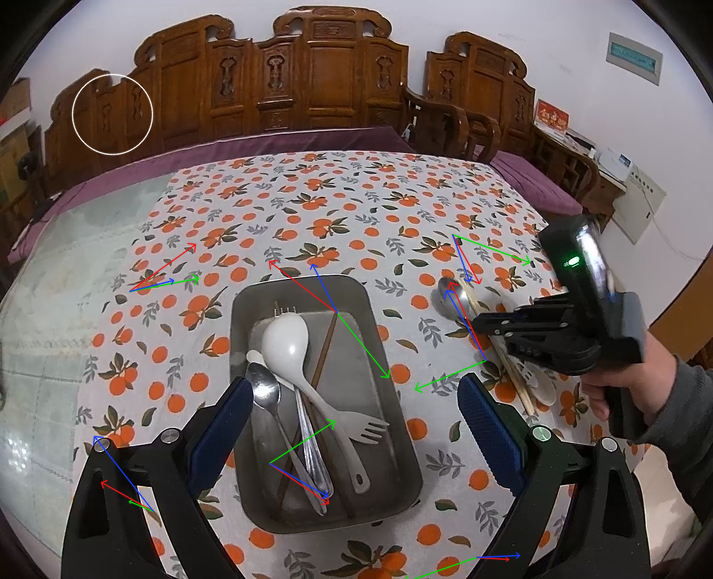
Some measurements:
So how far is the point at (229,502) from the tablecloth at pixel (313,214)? 39.1 cm
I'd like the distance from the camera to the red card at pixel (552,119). 105.7 cm
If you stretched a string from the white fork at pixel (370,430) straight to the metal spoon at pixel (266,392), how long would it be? 9.7 cm
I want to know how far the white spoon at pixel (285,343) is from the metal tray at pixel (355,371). 7.3 cm
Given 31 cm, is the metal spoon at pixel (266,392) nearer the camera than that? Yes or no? yes
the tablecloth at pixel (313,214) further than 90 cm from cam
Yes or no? no
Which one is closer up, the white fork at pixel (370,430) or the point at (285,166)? the white fork at pixel (370,430)
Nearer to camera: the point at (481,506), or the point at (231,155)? the point at (481,506)
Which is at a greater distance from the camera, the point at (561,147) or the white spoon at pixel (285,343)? the point at (561,147)
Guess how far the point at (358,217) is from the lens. 41.2 cm
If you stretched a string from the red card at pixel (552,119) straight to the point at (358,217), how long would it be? 167.4 cm
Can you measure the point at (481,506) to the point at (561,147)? 155.8 cm
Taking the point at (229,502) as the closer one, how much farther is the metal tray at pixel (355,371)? 9.0 cm
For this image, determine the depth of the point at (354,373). 25.3 cm
